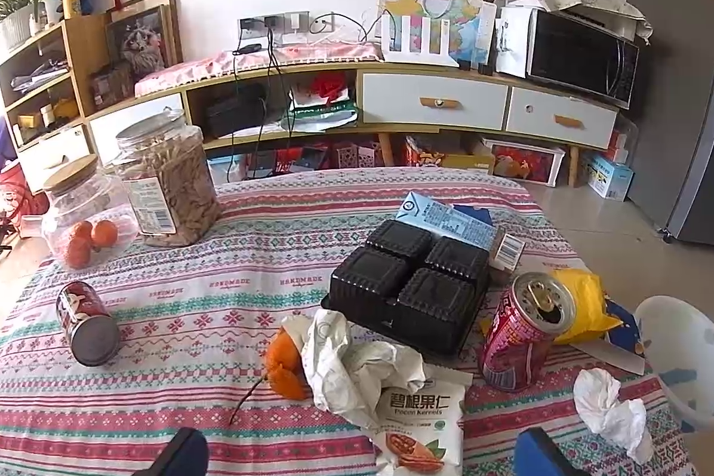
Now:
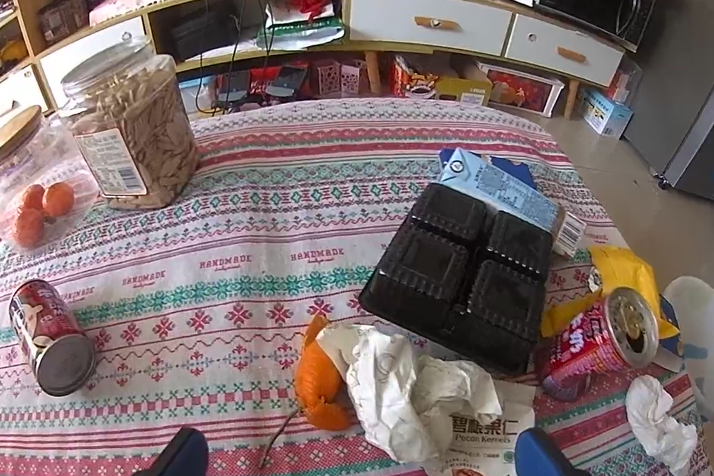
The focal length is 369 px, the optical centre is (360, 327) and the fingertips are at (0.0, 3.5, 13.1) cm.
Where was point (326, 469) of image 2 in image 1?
[281, 429]
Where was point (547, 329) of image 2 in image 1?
[485, 328]
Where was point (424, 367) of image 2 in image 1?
[363, 344]
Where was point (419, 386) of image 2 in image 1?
[351, 352]
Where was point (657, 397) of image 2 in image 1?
[607, 386]
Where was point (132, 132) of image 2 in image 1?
[167, 182]
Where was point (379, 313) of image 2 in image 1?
[332, 309]
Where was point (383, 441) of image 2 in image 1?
[318, 390]
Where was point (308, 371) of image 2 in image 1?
[273, 346]
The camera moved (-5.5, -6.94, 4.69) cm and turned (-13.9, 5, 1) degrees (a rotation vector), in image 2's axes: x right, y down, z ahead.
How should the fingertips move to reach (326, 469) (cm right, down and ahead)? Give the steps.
Match in image 1: (281, 429)
Lens distortion: small
With the camera's turn undone = (281, 429) rotated by (13.9, -5, -1) degrees = (251, 340)
Disparity in y = 340 - 469 = -129 px
Pixels from centre = 340 - 327 = 13 px
Depth = (focal length * move down - pixels from centre * move ahead) / disparity = (369 * (-6.94) - 13 * 4.69) / (-129) = (-2560.86 - 60.97) / (-129) = -2621.83 / (-129) = 20.3 cm
Right of the camera ≈ -2.0 cm
Down from the camera ≈ 8.3 cm
From the fingertips = (right, down, depth) - fingertips = (-2.0, 8.3, 20.3) - (0.0, 3.5, 13.1) = (-2.0, 4.8, 7.2) cm
Between the fingers? no
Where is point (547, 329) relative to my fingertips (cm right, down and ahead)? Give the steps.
Match in image 1: (485, 328)
Lens distortion: too large to triangulate
Estimated depth ≈ 23.8 cm
Right of the camera ≈ 13.4 cm
Down from the camera ≈ 0.1 cm
From the fingertips = (right, down, depth) - fingertips = (13.4, 0.1, 23.8) - (0.0, 3.5, 13.1) = (13.4, -3.4, 10.7) cm
Between the fingers? no
